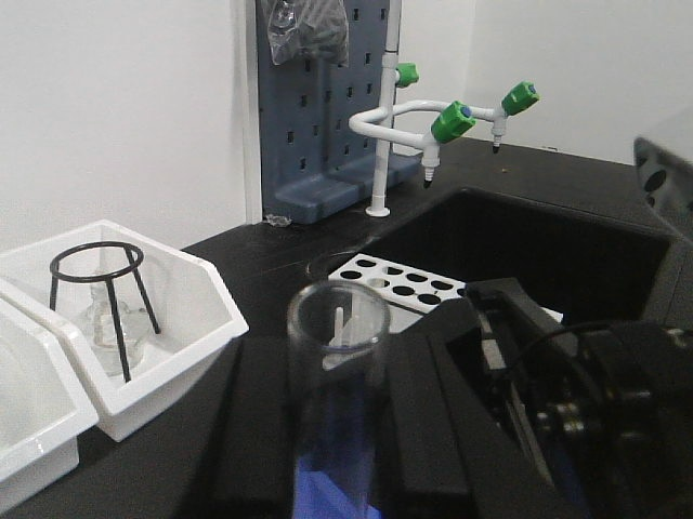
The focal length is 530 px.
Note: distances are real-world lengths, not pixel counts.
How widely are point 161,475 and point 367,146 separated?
108.6 centimetres

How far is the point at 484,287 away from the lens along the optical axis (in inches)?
11.20

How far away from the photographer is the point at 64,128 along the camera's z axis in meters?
0.630

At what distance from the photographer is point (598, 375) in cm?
19.2

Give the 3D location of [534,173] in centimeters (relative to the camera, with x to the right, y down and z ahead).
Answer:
(45.5, -15.7, 125.0)

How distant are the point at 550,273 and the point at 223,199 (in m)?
0.631

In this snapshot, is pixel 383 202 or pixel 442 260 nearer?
pixel 383 202

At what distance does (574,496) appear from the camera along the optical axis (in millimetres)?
198

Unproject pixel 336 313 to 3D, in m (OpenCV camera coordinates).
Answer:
(0.000, 0.015, 0.109)

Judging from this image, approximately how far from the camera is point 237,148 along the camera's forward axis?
2.834 feet

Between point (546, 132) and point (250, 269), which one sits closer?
point (250, 269)

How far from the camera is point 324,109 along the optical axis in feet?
3.186

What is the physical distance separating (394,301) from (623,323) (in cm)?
32.7

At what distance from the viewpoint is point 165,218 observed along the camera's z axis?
785 mm

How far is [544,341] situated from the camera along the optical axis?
0.233 meters

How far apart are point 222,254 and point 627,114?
3.473 ft

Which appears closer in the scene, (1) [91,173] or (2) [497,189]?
(1) [91,173]

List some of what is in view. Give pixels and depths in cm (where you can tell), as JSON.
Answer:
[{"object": "green-tapped faucet", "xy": [453, 122], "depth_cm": 69.5}, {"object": "white rack", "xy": [399, 284], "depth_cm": 55.4}, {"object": "clear glass test tube", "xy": [336, 373]}]
